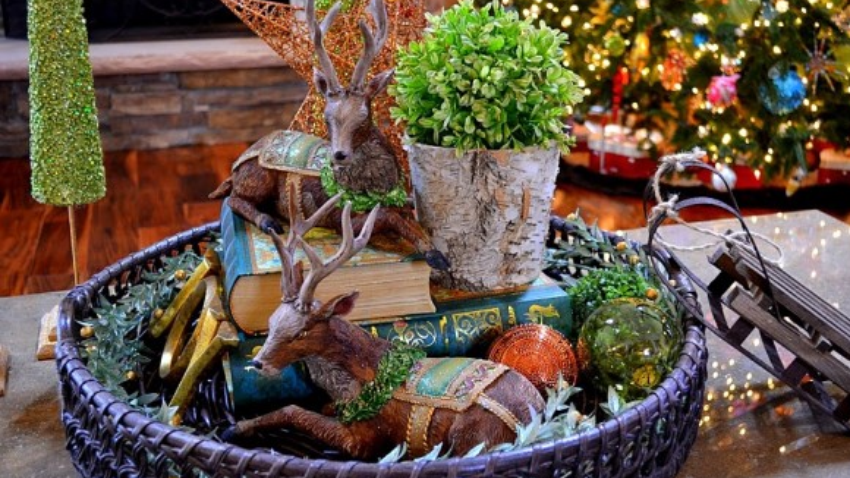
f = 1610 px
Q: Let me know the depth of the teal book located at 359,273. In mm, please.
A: 1427 mm.
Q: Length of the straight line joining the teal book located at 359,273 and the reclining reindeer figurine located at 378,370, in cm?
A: Close to 12 cm.
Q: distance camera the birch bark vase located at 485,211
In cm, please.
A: I'd say 149 cm.
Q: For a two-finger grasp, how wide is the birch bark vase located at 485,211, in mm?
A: About 139 mm.
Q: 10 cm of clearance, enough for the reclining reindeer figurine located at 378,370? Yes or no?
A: no
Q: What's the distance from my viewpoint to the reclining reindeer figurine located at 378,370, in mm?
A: It's about 1344 mm away.
